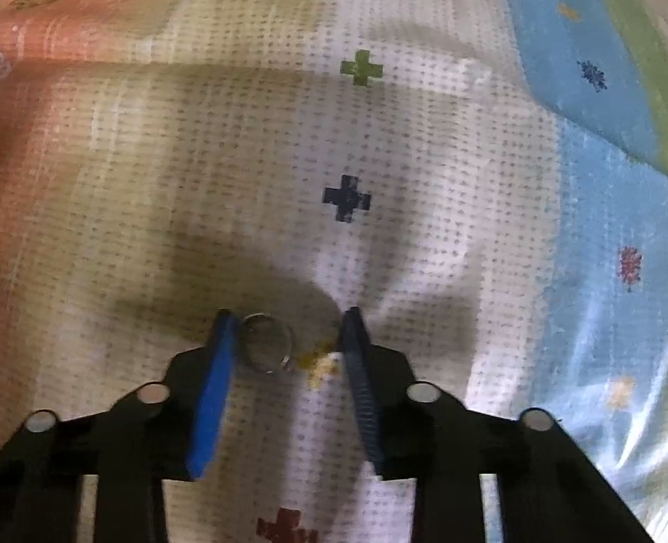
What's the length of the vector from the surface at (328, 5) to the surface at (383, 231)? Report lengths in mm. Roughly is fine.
105 millimeters
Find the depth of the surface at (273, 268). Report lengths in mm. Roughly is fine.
122 millimeters
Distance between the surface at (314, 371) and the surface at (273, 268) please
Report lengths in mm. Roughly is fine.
35 millimeters
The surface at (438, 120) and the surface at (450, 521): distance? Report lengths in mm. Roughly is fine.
131 millimeters
